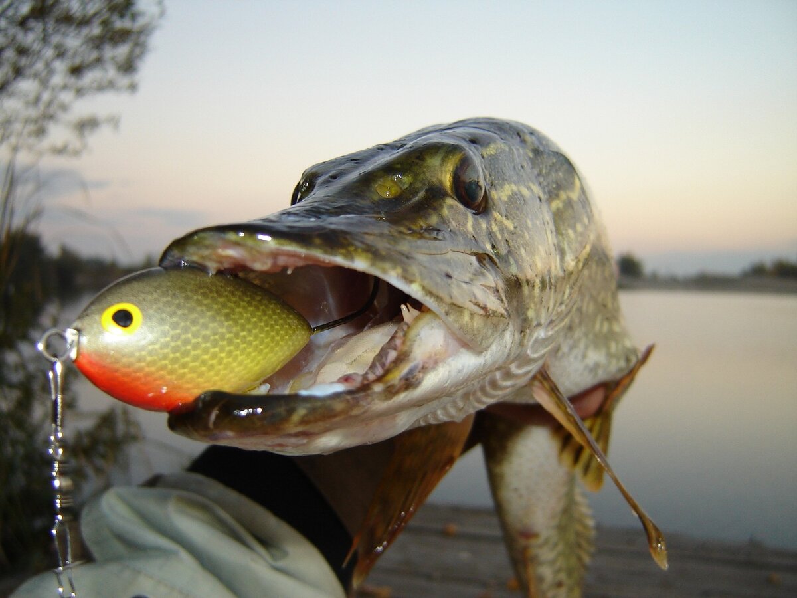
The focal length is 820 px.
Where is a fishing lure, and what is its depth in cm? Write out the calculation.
Pixel: (182, 337)
Edges: (75, 344), (311, 327)
Size in pixels = sqrt((311 - 75)^2 + (344 - 327)^2) = 237 px
Real size ≈ 6.6 cm
Depth = focal length * real size / size in pixels = 820 * 6.6 / 237 = 22.8 cm
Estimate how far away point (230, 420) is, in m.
0.21
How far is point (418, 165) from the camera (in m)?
0.27
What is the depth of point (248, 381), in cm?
23.3
